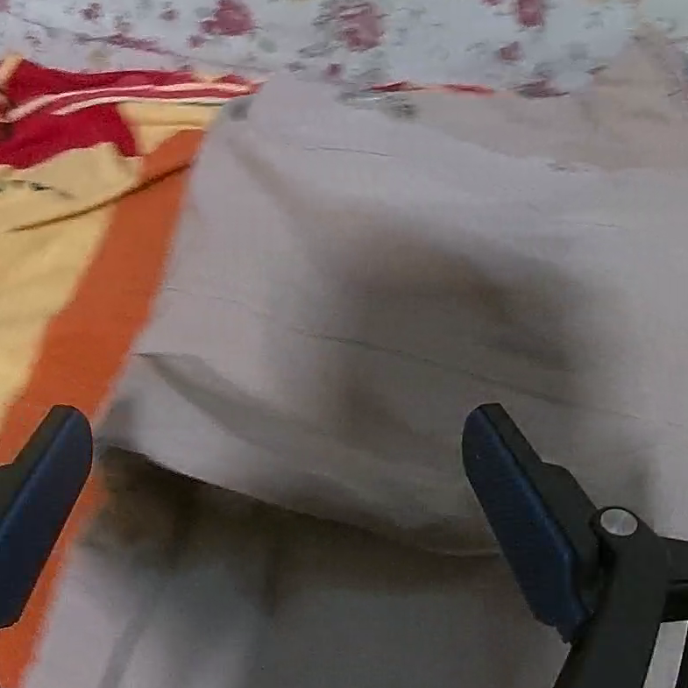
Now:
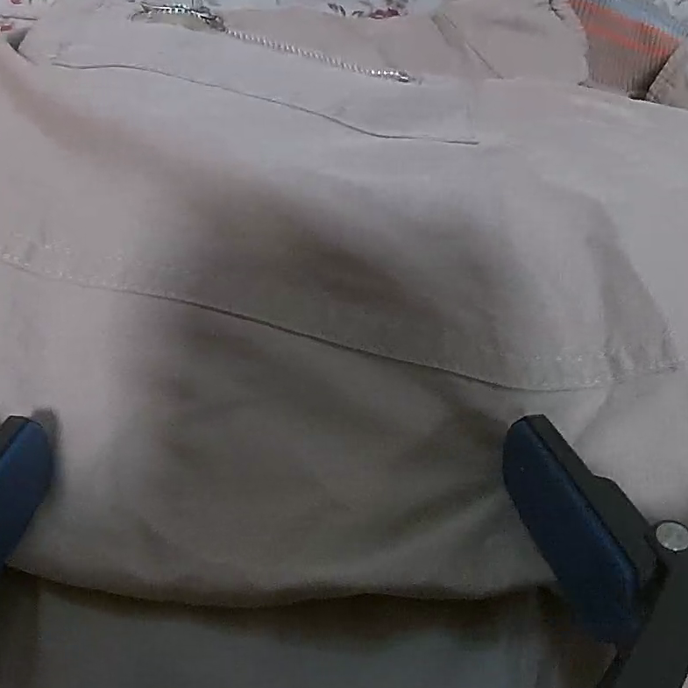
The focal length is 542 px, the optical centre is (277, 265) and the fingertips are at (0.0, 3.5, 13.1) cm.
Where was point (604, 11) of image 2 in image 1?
out of view
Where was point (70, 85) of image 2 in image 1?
[304, 168]
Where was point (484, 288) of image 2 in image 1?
[591, 349]
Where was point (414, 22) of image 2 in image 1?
[565, 107]
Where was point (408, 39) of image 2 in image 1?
[560, 124]
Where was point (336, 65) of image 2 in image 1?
[506, 154]
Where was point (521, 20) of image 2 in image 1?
[655, 111]
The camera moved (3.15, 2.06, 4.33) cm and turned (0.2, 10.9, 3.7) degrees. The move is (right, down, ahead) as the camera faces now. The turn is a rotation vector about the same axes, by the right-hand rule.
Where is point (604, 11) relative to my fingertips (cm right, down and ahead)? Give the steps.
Match in image 1: out of view, so can't triangulate
Depth by eye ~ 22.2 cm
Right of the camera ~ 17.1 cm
Down from the camera ~ -13.2 cm
Offset = (right, down, depth) - fingertips = (17.1, -13.2, 22.2) - (0.0, 3.5, 13.1) = (17.1, -16.7, 9.1) cm
Would the fingertips close on that exact spot? no
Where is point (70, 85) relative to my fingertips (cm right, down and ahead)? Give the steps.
Match in image 1: (304, 168)
Lens distortion: too large to triangulate
Depth by eye ~ 14.7 cm
Right of the camera ~ -6.2 cm
Down from the camera ~ -5.4 cm
Offset = (right, down, depth) - fingertips = (-6.2, -5.4, 14.7) - (0.0, 3.5, 13.1) = (-6.2, -8.9, 1.6) cm
Would the fingertips close on that exact spot? no
